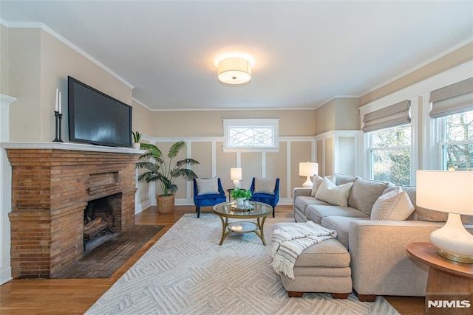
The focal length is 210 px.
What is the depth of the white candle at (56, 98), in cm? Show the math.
Edges: (57, 88), (56, 111)
True size ~ 24.6 cm
Apparent size = sqrt((57 - 56)**2 + (111 - 88)**2) = 23 px
Distance = focal length * true size / apparent size = 210 * 24.6 / 23 = 224.6 cm
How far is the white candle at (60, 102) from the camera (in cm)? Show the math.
Edges: (59, 91), (60, 113)
True size ~ 24.3 cm
Apparent size = sqrt((60 - 59)**2 + (113 - 91)**2) = 22 px
Distance = focal length * true size / apparent size = 210 * 24.3 / 22 = 232.0 cm
